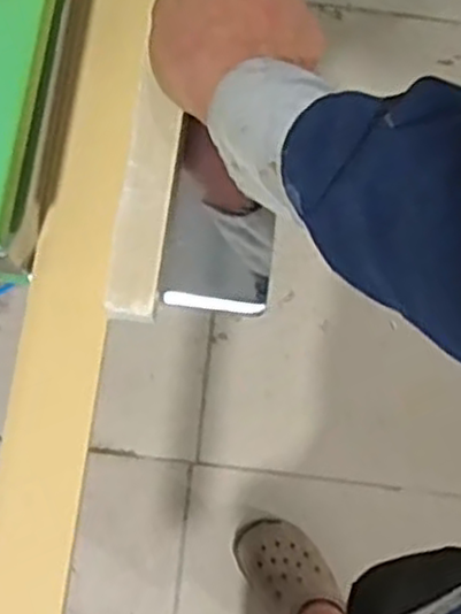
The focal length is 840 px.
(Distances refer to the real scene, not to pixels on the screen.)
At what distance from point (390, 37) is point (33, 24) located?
1.20 m

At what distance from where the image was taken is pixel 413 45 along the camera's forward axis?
1.48 meters

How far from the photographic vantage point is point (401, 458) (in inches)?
51.48

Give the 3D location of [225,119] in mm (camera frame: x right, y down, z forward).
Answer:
(-2, -93, 409)

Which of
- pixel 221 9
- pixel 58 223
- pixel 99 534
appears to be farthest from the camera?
pixel 99 534

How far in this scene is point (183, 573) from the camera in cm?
127.8

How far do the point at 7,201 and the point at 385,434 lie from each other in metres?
1.01

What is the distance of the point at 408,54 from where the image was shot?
147.8 cm

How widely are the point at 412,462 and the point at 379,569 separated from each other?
1.641 feet

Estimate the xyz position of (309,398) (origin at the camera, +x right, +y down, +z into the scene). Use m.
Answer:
(0.122, 0.140, 1.323)

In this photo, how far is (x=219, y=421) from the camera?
132.7 cm

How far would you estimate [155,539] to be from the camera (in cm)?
128.3

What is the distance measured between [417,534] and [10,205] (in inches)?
42.04

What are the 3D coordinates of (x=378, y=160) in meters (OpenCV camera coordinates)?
(0.060, -0.060, 0.340)

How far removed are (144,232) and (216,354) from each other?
0.90m

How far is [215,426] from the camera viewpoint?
1.33 m

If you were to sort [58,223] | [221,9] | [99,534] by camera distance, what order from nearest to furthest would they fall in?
[221,9] → [58,223] → [99,534]

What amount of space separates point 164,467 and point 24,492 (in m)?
0.87

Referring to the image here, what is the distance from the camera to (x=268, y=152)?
39.1 centimetres

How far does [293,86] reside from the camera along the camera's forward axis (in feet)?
1.27

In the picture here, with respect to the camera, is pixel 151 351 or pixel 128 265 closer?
pixel 128 265

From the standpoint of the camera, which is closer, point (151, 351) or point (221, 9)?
point (221, 9)

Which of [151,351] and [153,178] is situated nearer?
[153,178]
